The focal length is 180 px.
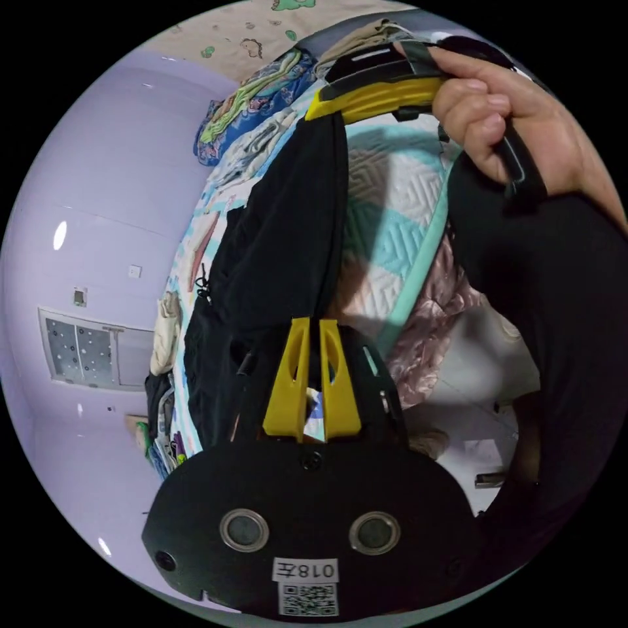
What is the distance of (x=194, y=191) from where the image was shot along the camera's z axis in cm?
146.6

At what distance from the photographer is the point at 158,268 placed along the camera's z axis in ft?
5.506

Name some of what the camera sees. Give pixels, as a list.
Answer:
- black shorts [287, 243]
- striped quilted bed [386, 243]

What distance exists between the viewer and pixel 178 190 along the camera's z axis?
1335 millimetres

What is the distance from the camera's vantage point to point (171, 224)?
1.506m
